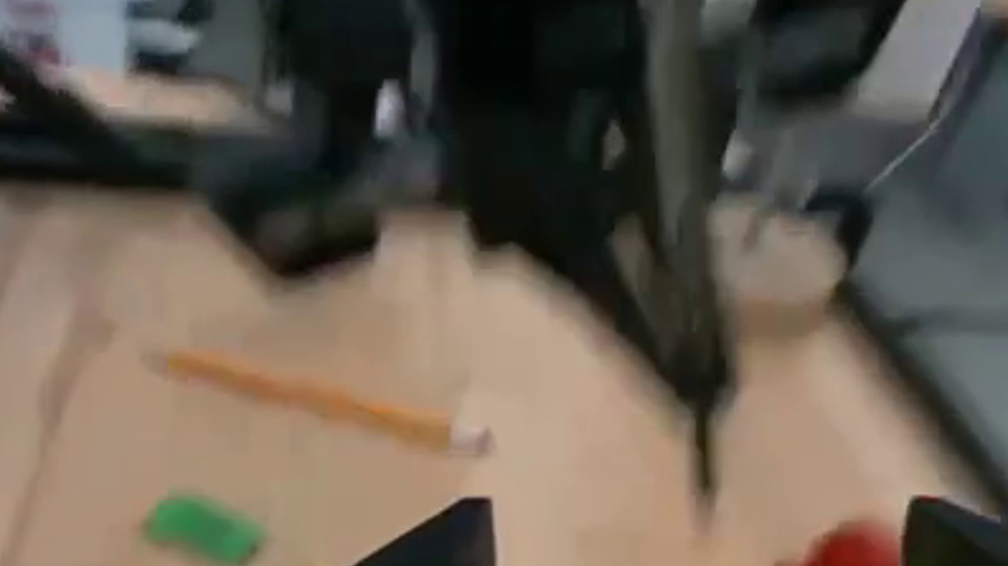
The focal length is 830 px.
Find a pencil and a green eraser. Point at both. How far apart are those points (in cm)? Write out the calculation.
Pencil: pixel (318, 397), depth ≈ 43.7 cm
Green eraser: pixel (194, 524), depth ≈ 35.9 cm
Difference across the image ≈ 6.1 cm
Depth difference = 43.7 - 35.9 = 7.8 cm
Straight-line distance = sqrt(difference across the image^2 + depth difference^2) = sqrt(6.1^2 + 7.8^2) = 9.9 cm
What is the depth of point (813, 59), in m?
0.224
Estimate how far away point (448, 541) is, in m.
0.089
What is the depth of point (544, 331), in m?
0.528
